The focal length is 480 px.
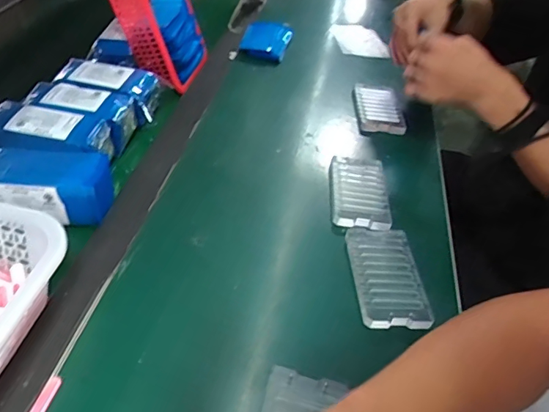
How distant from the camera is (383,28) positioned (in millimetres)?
1048

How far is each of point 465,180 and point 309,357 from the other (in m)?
0.384

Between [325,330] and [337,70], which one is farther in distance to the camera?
[337,70]

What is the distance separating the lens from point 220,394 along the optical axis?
0.398 metres

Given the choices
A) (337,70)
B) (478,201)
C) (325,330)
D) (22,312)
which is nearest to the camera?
(22,312)

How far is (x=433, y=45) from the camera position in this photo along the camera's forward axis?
1.953ft

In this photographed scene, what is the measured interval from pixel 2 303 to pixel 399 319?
1.174 ft

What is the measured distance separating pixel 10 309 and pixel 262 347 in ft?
0.710

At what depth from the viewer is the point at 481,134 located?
0.627 m

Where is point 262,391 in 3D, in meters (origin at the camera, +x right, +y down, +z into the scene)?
(-0.010, 0.154, 0.394)

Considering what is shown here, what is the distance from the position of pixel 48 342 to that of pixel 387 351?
0.302 metres

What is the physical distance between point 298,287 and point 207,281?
0.093 metres

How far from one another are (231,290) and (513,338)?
25.4 cm

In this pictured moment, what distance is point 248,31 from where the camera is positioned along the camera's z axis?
997 millimetres

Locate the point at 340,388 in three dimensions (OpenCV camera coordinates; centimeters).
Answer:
(5.6, 15.4, 40.0)

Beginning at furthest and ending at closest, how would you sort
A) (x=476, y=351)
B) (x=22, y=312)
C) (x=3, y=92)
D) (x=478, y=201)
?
(x=3, y=92)
(x=478, y=201)
(x=22, y=312)
(x=476, y=351)

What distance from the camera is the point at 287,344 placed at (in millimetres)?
437

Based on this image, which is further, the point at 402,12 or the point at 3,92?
the point at 3,92

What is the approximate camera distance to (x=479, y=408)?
341mm

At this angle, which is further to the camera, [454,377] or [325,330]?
[325,330]

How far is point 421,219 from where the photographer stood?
0.606 meters

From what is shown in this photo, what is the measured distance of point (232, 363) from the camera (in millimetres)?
421

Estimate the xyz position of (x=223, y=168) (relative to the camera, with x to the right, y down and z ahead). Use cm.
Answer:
(-6.6, -4.7, 61.0)
